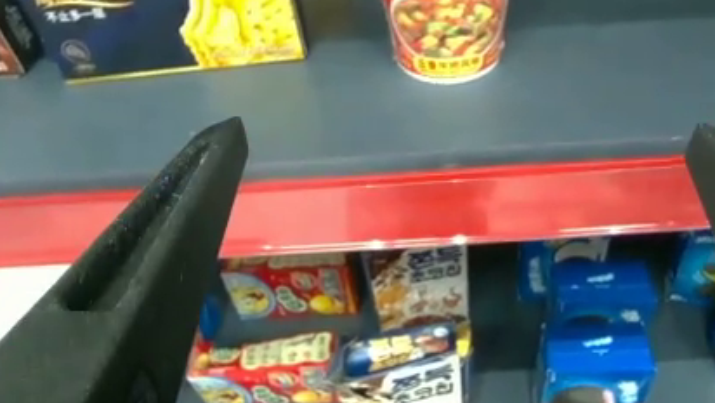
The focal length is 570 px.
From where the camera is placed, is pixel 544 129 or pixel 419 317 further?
pixel 419 317

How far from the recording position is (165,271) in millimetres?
92

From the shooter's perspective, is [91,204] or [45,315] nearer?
[45,315]

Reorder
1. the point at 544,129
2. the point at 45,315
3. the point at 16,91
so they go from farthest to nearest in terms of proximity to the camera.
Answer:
the point at 16,91 > the point at 544,129 > the point at 45,315

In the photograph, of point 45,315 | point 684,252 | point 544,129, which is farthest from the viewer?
point 684,252

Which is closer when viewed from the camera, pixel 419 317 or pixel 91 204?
pixel 91 204

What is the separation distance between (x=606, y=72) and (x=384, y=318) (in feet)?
1.282

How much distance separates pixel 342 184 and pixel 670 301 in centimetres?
53.0

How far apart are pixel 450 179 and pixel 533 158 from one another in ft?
0.147

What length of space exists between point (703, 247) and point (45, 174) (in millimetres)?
602

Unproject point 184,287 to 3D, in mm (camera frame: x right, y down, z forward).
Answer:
(-28, 14, 99)

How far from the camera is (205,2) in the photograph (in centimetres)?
34.3

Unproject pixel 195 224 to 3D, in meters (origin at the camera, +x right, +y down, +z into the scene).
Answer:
(-0.028, 0.004, 0.103)

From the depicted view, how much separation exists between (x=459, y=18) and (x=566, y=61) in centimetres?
8.4

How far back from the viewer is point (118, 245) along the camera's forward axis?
3.66 inches

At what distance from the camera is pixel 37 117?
364mm

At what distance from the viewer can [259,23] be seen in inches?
13.87

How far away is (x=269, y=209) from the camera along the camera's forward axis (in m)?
0.302

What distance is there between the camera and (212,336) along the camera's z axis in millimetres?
667

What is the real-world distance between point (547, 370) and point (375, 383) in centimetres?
15.4

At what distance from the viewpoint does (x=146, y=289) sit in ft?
0.282

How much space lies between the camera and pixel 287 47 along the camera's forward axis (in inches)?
14.33

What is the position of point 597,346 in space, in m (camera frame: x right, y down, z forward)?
(0.219, 0.132, 0.511)
